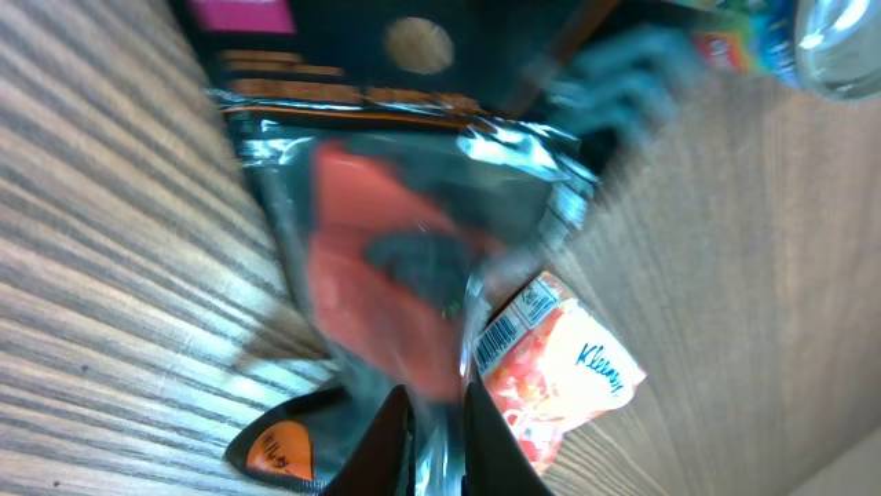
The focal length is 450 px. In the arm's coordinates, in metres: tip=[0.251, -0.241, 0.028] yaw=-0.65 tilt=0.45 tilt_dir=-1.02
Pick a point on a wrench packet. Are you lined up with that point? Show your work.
Wrench packet: pixel (410, 185)
Spot straight below the gripper: (390, 315)
Error right in the picture ≈ 0.010 m
Error up in the picture ≈ 0.031 m
Picture right, in the arm's axes = (cos(yaw), sin(yaw)) = (cos(-0.65), sin(-0.65)) = (0.796, -0.605)
Picture up, in the arm's axes = (-sin(yaw), cos(yaw)) = (0.605, 0.796)
Move = error right · picture right + error up · picture up = 0.010 · (0.796, -0.605) + 0.031 · (0.605, 0.796) = (0.027, 0.019) m
New position = tip + move = (0.251, -0.241) + (0.027, 0.019) = (0.278, -0.222) m
Distance to move = √(0.027² + 0.019²) = 0.033 m
Lined up (within 0.02 m)? 0.033 ≥ 0.02, so no
